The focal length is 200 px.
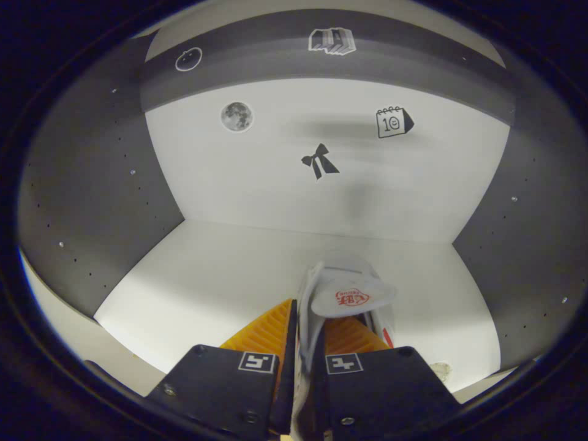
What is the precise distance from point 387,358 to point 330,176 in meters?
0.210

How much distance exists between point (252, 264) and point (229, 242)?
0.212ft

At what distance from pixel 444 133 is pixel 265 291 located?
11.26 inches

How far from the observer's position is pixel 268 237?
0.966ft

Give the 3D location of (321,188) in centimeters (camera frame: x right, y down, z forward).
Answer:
(3.4, -4.5, 24.0)

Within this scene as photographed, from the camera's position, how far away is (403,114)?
0.486 ft

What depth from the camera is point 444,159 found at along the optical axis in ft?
0.548

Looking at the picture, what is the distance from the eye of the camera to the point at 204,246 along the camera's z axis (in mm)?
278

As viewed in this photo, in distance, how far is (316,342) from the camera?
3.37 inches

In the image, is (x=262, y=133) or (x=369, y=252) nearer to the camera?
(x=262, y=133)

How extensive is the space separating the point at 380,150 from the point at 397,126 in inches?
1.51

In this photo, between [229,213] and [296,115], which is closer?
[296,115]

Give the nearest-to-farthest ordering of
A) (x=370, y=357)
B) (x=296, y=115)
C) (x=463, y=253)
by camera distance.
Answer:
(x=370, y=357) < (x=296, y=115) < (x=463, y=253)

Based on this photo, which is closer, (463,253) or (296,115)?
(296,115)

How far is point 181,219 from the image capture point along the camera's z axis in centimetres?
33.2

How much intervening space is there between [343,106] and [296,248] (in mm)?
212

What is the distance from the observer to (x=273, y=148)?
211mm

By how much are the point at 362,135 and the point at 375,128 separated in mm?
17

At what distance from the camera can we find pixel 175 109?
0.181m

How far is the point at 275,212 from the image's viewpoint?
0.936 ft

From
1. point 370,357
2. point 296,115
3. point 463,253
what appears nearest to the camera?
point 370,357

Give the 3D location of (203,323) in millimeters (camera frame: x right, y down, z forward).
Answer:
(-96, 119, 161)

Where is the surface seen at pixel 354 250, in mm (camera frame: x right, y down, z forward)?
(87, 48, 268)
